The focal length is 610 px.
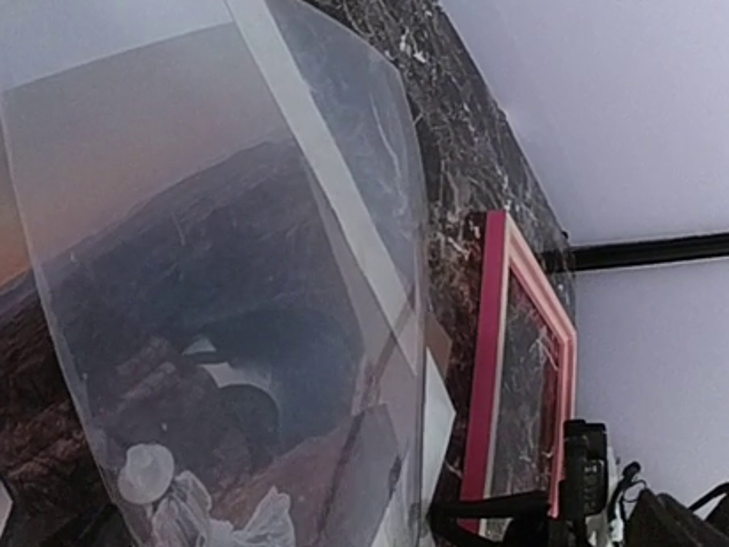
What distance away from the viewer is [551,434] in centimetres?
69.9

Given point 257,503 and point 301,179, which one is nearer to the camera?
point 257,503

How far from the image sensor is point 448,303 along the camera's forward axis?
44.5cm

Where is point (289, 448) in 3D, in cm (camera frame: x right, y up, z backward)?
(-3.3, -7.7, -26.0)

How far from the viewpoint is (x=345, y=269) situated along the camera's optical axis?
0.315m

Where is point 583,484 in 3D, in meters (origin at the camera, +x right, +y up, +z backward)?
(0.116, -0.115, -0.300)

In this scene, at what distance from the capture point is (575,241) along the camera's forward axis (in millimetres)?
937

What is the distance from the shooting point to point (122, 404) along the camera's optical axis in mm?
186

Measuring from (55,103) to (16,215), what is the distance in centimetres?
3.8

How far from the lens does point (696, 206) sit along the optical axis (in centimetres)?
80.1

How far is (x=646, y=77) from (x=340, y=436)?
0.504 metres

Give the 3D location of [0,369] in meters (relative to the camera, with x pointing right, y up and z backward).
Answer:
(-0.101, -0.028, -0.148)

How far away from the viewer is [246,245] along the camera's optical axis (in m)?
0.247

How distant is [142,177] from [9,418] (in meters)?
0.093

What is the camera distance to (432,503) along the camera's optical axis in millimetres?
386

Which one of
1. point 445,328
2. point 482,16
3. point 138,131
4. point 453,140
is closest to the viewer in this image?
point 138,131

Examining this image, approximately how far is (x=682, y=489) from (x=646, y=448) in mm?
86

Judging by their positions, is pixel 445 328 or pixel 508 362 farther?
pixel 508 362

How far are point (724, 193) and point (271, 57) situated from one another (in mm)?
740

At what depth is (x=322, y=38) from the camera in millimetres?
313

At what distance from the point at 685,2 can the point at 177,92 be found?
482 millimetres

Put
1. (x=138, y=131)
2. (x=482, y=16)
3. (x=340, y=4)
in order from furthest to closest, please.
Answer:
(x=482, y=16) > (x=340, y=4) > (x=138, y=131)
